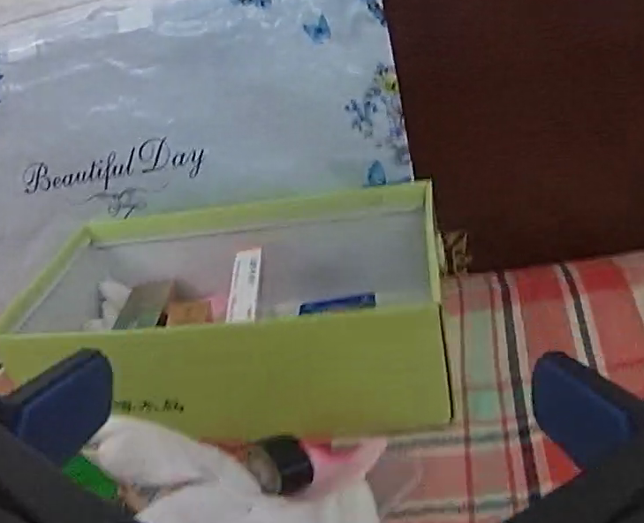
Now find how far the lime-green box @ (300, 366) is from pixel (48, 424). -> 0.252 meters
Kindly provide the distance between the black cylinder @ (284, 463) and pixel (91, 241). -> 0.283 meters
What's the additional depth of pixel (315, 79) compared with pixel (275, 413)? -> 0.094 meters
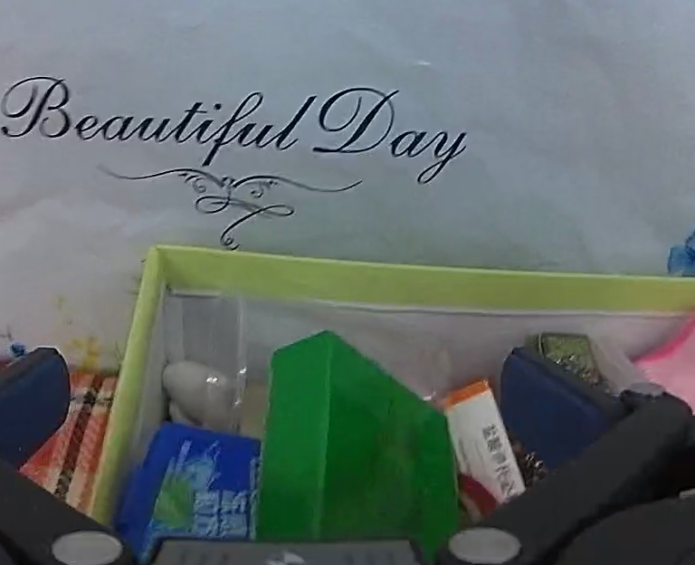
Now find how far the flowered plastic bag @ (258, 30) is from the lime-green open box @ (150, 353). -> 0.112 meters
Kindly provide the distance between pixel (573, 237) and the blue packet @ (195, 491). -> 0.187 meters
